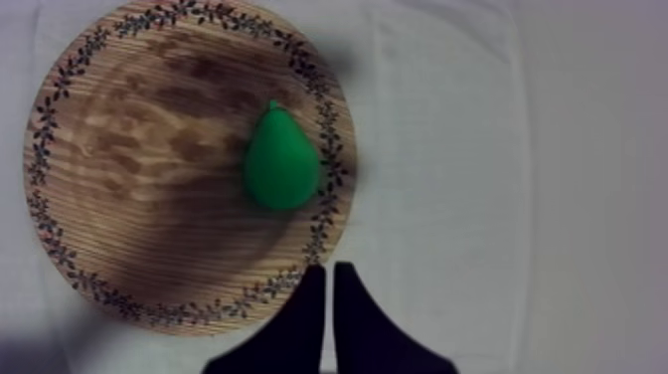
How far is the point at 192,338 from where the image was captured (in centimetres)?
31.7

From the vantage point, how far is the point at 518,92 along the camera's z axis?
0.429m

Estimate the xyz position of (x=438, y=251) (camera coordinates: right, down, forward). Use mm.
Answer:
(100, 67, 401)

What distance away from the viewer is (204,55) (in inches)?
12.12

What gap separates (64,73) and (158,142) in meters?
0.113

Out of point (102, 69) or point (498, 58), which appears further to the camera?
point (498, 58)

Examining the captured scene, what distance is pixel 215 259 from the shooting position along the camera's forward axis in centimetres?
32.1

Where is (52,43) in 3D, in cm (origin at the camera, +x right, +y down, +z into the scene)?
(-26.1, -13.0, 25.4)

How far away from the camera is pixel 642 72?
32.2 cm

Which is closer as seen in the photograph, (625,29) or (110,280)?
(110,280)

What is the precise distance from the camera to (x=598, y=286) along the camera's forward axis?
37.4 centimetres

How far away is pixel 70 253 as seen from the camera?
0.879 ft

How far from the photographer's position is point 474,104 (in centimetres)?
40.6

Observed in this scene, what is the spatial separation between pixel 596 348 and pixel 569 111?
0.292m

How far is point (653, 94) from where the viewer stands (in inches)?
12.35

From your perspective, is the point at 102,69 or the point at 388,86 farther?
the point at 388,86

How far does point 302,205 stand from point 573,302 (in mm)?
350

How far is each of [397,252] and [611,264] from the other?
0.256 meters

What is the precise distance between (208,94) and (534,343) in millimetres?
496

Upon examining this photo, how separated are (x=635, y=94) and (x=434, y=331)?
0.354 m

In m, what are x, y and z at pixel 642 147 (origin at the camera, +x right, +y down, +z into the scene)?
(0.325, -0.044, 0.328)
